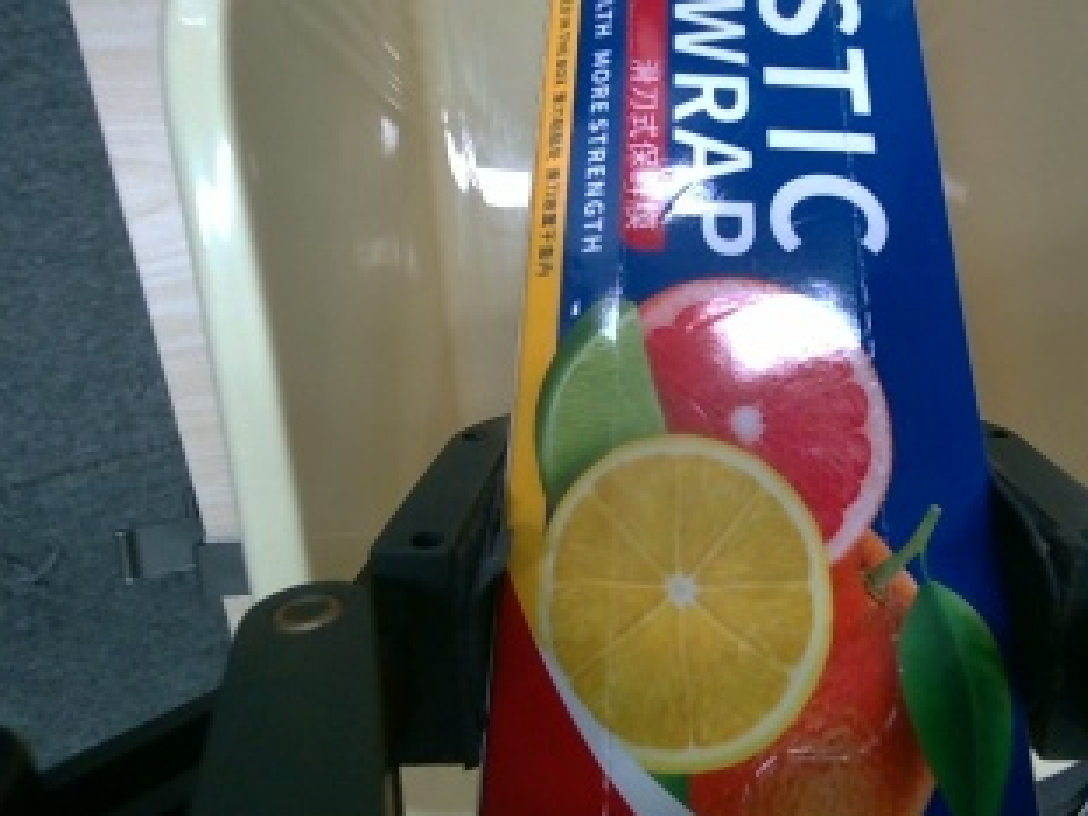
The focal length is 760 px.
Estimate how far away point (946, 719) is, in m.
0.075
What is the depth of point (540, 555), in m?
0.080
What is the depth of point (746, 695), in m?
0.075
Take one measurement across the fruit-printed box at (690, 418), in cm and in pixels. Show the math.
Physical size ≈ 5.2 cm
Edge pixels: (516, 418), (977, 418)
Size in pixels = 977 - 516 = 461 px
